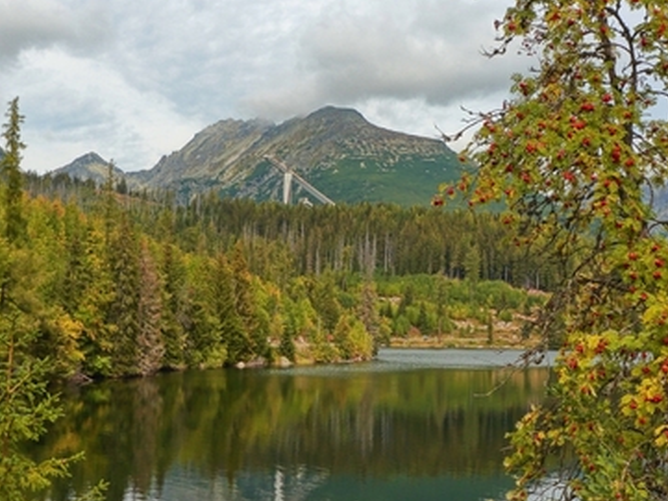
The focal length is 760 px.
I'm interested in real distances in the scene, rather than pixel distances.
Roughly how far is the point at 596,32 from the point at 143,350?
172ft

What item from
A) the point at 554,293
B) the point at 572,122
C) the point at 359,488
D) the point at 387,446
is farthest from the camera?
the point at 387,446

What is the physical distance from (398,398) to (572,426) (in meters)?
47.6

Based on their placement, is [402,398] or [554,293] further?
[402,398]

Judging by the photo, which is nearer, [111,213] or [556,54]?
[556,54]

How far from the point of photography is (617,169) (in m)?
5.44

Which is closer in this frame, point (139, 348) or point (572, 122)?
point (572, 122)

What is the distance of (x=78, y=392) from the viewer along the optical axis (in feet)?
148

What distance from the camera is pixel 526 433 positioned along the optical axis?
6.05 metres

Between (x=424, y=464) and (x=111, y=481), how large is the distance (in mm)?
13707

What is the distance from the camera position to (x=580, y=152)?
538cm

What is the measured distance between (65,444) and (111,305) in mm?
24695

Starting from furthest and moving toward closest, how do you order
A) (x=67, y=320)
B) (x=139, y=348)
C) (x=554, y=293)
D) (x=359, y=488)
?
(x=139, y=348)
(x=67, y=320)
(x=359, y=488)
(x=554, y=293)

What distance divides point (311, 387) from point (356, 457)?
73.0 feet

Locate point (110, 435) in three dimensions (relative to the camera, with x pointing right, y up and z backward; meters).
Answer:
(-9.85, -8.11, -32.96)

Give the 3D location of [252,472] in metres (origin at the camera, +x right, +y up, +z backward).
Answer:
(-3.21, -8.61, -29.64)

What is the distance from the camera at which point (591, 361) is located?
511 cm

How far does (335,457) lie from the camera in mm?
33504

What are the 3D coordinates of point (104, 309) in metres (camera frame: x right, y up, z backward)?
(-16.39, -4.21, -53.22)

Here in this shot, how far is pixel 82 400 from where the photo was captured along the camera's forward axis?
42.0 meters

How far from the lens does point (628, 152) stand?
17.8 ft

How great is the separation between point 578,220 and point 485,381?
57.6 metres

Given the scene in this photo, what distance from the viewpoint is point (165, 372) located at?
59125 millimetres
